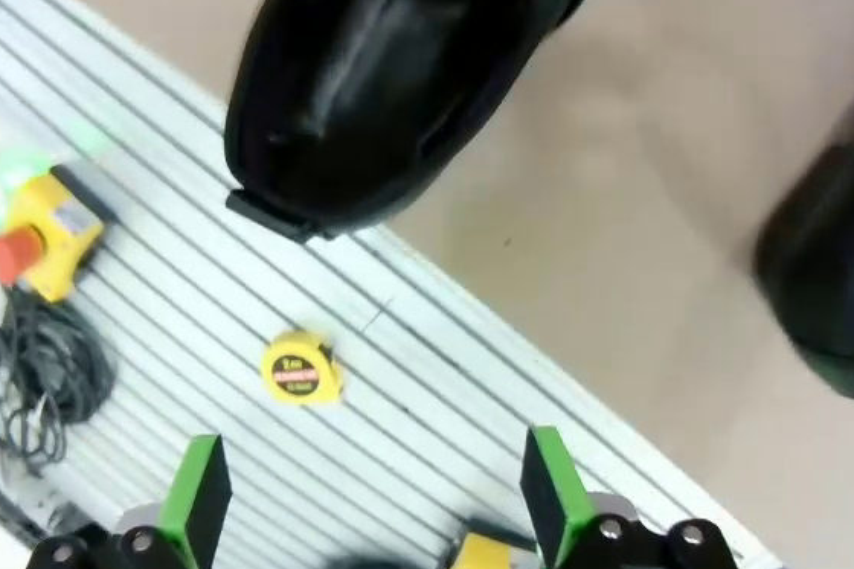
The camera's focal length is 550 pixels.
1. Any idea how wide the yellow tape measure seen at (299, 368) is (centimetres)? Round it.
6 centimetres
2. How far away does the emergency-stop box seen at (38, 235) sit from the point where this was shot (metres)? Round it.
0.38 metres
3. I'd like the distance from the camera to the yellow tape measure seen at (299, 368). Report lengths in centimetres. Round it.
42 centimetres
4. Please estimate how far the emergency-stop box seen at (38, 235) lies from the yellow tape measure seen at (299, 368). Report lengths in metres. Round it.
0.24 metres
